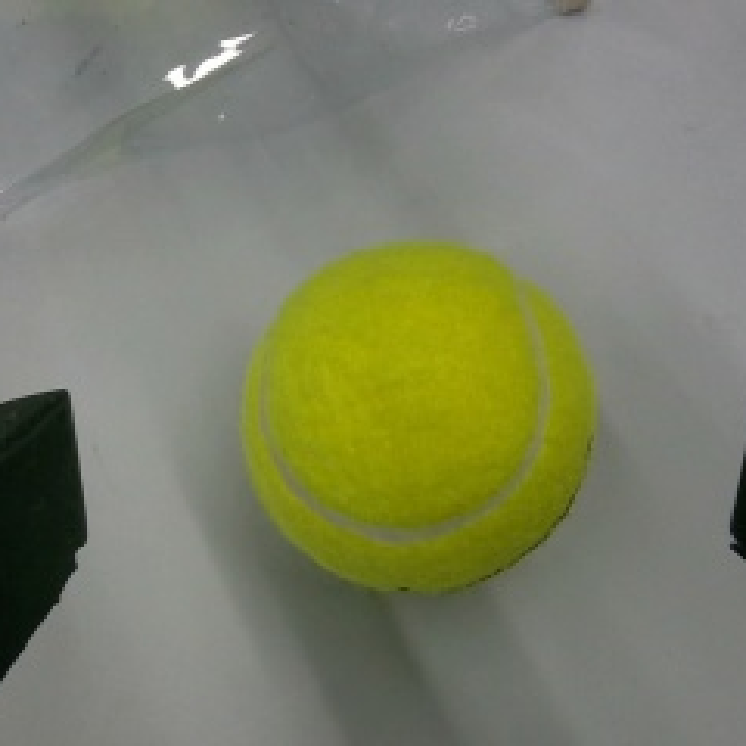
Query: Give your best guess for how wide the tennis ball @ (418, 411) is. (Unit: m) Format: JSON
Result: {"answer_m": 0.059}
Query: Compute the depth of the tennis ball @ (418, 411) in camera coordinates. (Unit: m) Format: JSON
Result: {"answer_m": 0.100}
